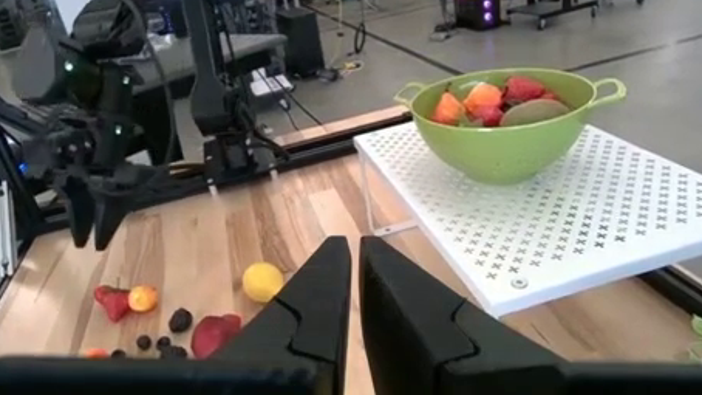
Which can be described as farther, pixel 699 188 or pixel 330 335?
pixel 699 188

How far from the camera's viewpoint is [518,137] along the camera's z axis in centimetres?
37.9

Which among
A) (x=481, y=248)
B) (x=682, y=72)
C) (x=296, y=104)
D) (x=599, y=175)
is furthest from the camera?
(x=296, y=104)

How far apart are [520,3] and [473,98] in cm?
460.7

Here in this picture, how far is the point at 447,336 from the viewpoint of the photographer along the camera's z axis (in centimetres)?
6.7

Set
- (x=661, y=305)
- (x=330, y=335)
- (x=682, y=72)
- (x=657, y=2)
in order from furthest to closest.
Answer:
(x=657, y=2) > (x=682, y=72) > (x=661, y=305) > (x=330, y=335)

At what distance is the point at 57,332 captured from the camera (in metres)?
0.577

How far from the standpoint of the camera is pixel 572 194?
0.424 metres

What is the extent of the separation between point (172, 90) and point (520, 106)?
0.825 meters

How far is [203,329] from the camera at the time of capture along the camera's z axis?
494 millimetres

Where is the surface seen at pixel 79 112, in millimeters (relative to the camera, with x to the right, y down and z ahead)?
(-289, -90, 510)

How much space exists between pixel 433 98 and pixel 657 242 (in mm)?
207

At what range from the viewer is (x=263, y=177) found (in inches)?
34.07

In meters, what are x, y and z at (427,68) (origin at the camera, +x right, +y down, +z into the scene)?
(0.554, -0.943, 3.709)

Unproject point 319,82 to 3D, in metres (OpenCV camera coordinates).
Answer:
(-0.251, -0.894, 3.890)

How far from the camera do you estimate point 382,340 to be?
0.283 feet

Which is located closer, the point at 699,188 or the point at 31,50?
the point at 699,188

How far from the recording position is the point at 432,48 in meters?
4.212

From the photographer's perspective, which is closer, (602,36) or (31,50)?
(31,50)

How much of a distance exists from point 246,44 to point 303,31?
9.205 ft

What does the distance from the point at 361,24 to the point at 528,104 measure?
15.589ft

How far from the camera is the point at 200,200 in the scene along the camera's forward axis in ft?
2.705

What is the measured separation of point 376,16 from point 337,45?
3.106 ft
